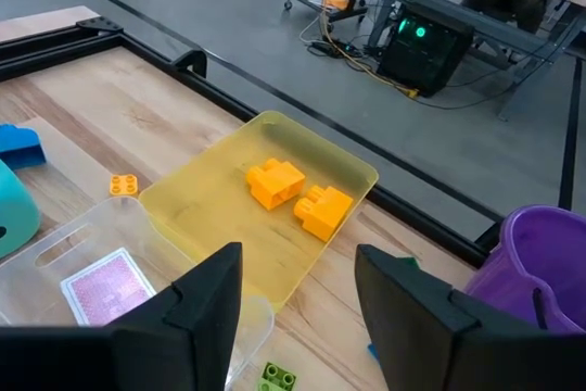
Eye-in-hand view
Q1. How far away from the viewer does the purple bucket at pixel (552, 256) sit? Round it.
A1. approx. 40 cm

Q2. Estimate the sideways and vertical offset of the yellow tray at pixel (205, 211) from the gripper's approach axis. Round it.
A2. 9 cm to the left and 12 cm down

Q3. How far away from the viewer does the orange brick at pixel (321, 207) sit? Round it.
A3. approx. 45 cm

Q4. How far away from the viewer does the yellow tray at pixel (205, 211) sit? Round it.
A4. approx. 45 cm

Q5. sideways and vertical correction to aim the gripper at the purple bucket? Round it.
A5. 31 cm to the right and 15 cm down

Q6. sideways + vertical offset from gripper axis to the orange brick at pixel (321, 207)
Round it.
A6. 6 cm to the right and 12 cm down

